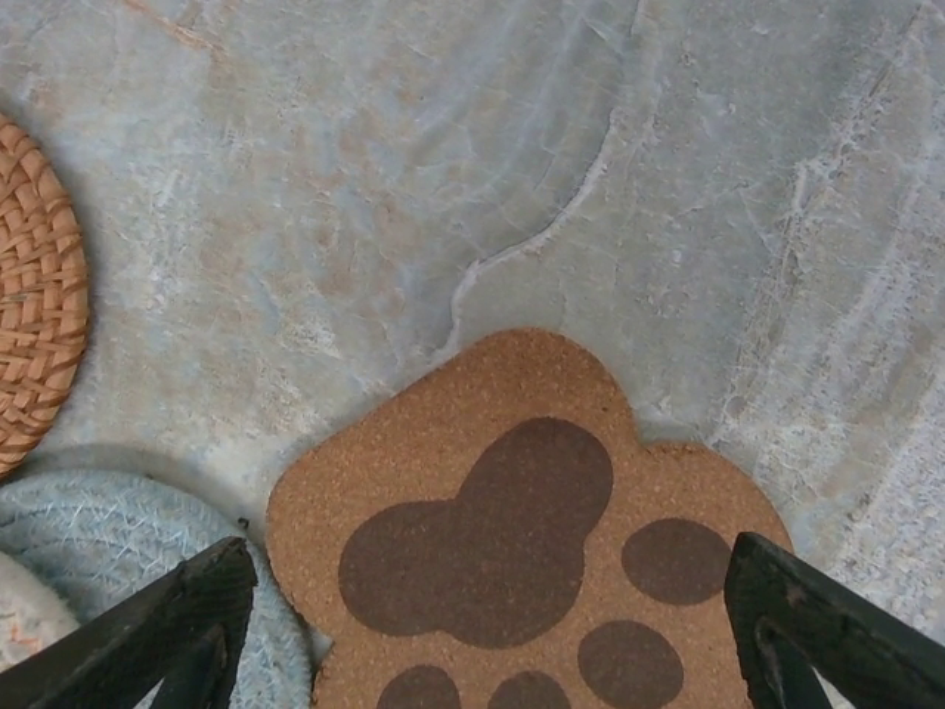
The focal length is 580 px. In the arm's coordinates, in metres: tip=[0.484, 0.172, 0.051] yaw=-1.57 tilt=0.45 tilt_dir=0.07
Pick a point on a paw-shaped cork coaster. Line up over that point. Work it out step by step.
Paw-shaped cork coaster: at (490, 547)
Where the gripper would land: (494, 506)
Error right in the image ≈ -0.001 m
Error up in the image ≈ -0.009 m
Image right, in the arm's axes = (cos(yaw), sin(yaw)) = (cos(-1.57), sin(-1.57)) = (0.001, -1.000)
Image up, in the arm's axes = (-sin(yaw), cos(yaw)) = (1.000, 0.001)
Move = error right * image right + error up * image up = -0.001 * (0.001, -1.000) + (-0.009) * (1.000, 0.001) = (-0.009, 0.001) m
New position = tip + move = (0.484, 0.172) + (-0.009, 0.001) = (0.475, 0.173) m
Distance to move = sqrt((-0.009)^2 + 0.001^2) = 0.009 m
Lined up before the move (within 0.02 m)? 0.009 < 0.02, so yes
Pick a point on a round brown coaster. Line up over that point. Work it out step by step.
Round brown coaster: at (45, 310)
Where the gripper would land: (494, 506)
Error right in the image ≈ -0.105 m
Error up in the image ≈ 0.046 m
Image right, in the arm's axes = (cos(yaw), sin(yaw)) = (cos(-1.57), sin(-1.57)) = (0.001, -1.000)
Image up, in the arm's axes = (-sin(yaw), cos(yaw)) = (1.000, 0.001)
Move = error right * image right + error up * image up = -0.105 * (0.001, -1.000) + 0.046 * (1.000, 0.001) = (0.046, 0.105) m
New position = tip + move = (0.484, 0.172) + (0.046, 0.105) = (0.530, 0.277) m
Distance to move = sqrt(0.046^2 + 0.105^2) = 0.115 m
Lined up before the move (within 0.02 m)? 0.115 >= 0.02, so no
